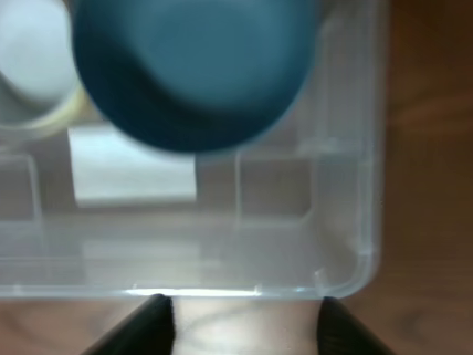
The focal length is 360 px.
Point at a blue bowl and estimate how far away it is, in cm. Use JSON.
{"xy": [193, 62], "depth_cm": 30.2}
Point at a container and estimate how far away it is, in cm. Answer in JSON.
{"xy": [272, 237], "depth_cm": 35.8}
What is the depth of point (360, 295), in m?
0.364
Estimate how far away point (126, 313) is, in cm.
38.1
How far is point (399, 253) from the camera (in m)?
0.354
